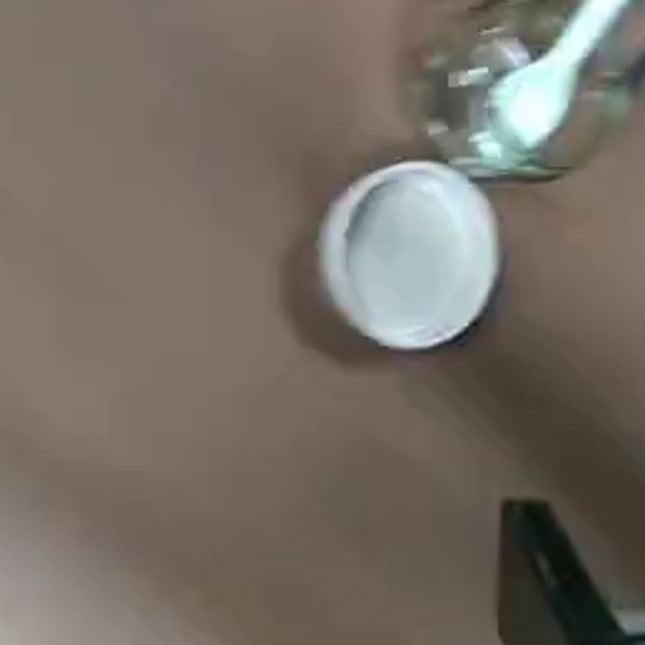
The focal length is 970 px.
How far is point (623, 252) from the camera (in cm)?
50.6
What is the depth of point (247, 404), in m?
0.424
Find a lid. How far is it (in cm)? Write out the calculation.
Pixel: (412, 252)
Edges: (408, 160), (408, 352)
Size in pixels = 352 - 160 = 192 px
True size ≈ 8.7 cm
Depth = focal length * true size / size in pixels = 970 * 8.7 / 192 = 44.0 cm
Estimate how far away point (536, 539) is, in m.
0.123
